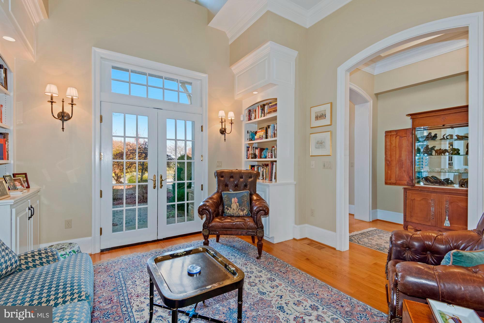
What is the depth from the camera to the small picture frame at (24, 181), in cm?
247.2
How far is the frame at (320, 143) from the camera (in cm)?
328.8
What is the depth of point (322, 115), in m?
3.270
